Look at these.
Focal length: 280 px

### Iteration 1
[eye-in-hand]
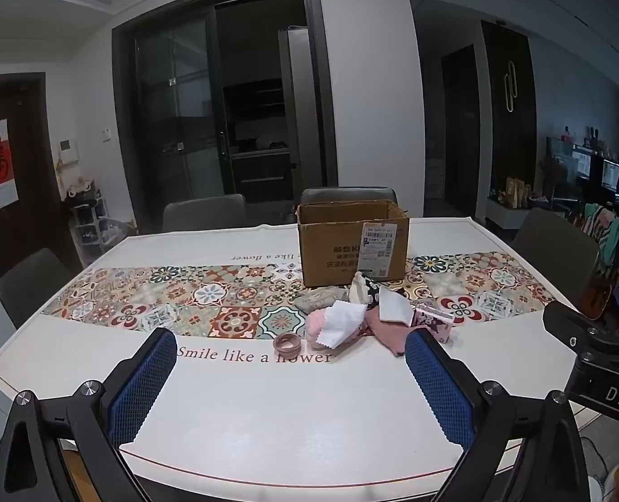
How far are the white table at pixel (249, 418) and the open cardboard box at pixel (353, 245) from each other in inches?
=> Roughly 15.2in in a straight line.
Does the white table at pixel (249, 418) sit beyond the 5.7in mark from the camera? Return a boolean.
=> true
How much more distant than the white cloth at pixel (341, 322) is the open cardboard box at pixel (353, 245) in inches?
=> Roughly 5.5in farther from the camera.
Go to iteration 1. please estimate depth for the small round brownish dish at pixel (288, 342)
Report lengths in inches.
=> The small round brownish dish at pixel (288, 342) sits about 18.2in away.
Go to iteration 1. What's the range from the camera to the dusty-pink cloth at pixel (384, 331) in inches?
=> About 17.7in from the camera.

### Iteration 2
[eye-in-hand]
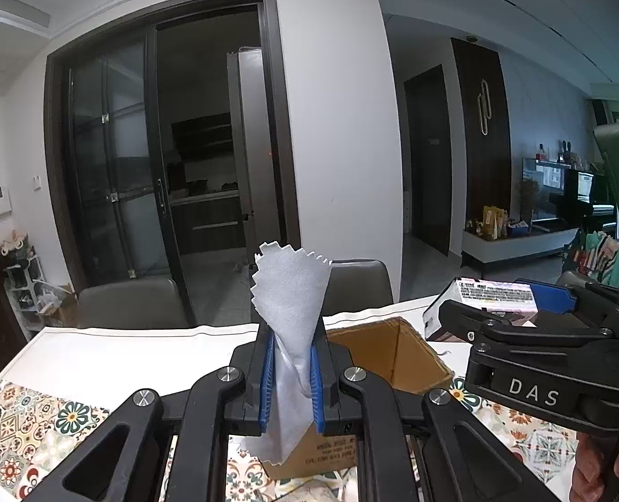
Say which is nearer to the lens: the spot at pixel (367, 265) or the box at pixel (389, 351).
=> Should be the box at pixel (389, 351).
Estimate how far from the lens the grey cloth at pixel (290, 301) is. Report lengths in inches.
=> I'd estimate 4.0in.

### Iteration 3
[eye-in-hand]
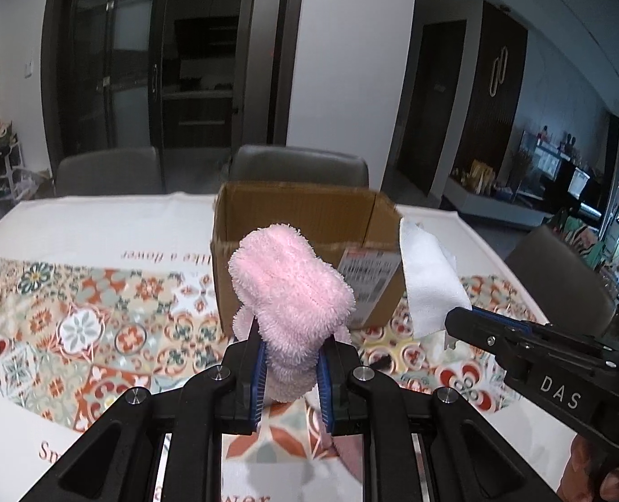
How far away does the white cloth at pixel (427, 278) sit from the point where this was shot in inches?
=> Around 6.2in.
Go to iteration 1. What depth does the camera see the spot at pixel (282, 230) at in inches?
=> Looks like 37.7in.
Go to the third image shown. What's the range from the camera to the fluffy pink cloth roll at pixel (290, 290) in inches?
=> Roughly 3.5in from the viewpoint.

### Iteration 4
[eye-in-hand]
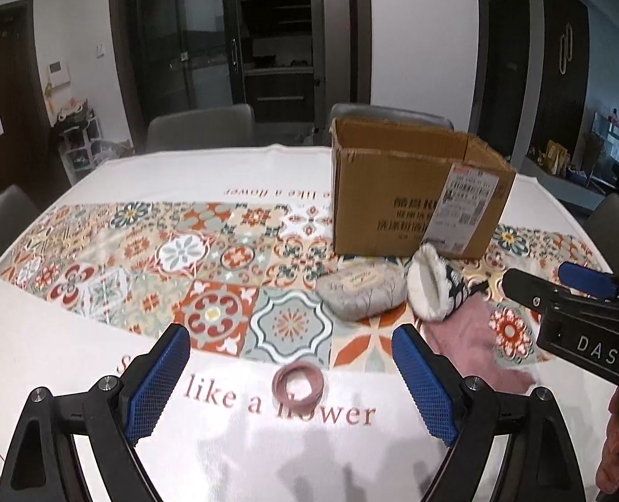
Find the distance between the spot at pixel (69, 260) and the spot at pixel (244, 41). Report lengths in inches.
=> roughly 146.4in

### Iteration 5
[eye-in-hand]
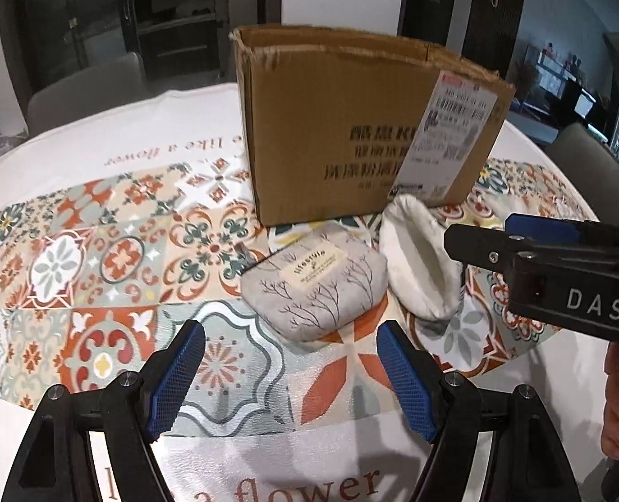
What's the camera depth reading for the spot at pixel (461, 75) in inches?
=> I'd estimate 5.9in.
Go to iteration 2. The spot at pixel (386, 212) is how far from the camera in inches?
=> Estimated at 58.5in.
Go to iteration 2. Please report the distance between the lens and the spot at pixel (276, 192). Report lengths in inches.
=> Estimated at 58.3in.

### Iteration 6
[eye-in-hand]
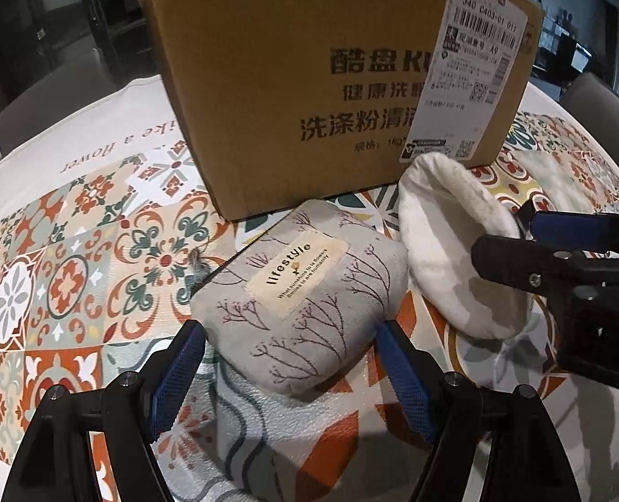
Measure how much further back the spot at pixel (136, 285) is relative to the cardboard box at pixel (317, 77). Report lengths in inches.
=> 1.6in behind.
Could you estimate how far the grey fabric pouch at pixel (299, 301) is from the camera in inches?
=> Roughly 4.5in.
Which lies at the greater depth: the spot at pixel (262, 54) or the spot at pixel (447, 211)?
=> The spot at pixel (447, 211), I'd say.
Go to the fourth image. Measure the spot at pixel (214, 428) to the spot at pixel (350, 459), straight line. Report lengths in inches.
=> 4.9in or so.
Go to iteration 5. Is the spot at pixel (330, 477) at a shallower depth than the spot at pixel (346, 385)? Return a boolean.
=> true
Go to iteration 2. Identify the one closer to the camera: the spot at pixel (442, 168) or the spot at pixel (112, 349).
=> The spot at pixel (112, 349), I think.
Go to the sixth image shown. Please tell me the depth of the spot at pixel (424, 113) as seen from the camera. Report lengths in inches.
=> Approximately 5.3in.
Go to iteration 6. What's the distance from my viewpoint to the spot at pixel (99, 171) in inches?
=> Its depth is about 8.5in.
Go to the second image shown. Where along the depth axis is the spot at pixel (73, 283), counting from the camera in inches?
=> Approximately 53.1in.
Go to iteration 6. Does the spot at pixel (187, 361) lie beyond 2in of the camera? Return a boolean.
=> true
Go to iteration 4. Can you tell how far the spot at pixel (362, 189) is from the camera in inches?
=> I'd estimate 11.9in.
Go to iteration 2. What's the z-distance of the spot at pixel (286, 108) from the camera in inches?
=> The depth is 49.2in.
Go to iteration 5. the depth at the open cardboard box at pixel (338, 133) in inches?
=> About 7.0in.
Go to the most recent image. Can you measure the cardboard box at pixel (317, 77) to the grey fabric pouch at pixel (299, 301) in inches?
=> Straight line: 3.8in.
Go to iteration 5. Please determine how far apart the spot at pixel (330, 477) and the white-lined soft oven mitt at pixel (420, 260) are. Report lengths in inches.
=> The distance is about 6.3in.
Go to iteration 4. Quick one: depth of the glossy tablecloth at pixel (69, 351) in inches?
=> 9.3in from the camera.
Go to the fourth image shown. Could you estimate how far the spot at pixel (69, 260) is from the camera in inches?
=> Approximately 14.4in.
